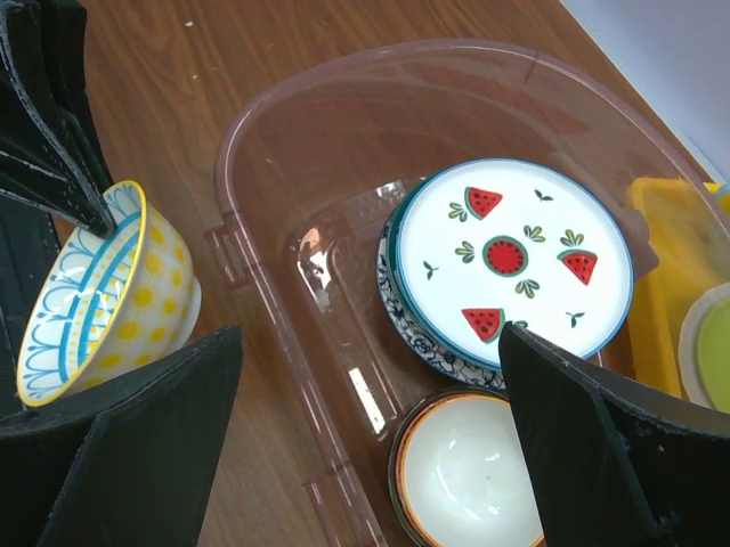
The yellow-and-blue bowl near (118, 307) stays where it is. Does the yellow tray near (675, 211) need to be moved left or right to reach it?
left
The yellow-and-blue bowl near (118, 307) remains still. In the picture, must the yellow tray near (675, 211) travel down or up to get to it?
down
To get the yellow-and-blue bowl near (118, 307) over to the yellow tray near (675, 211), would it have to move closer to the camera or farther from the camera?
farther
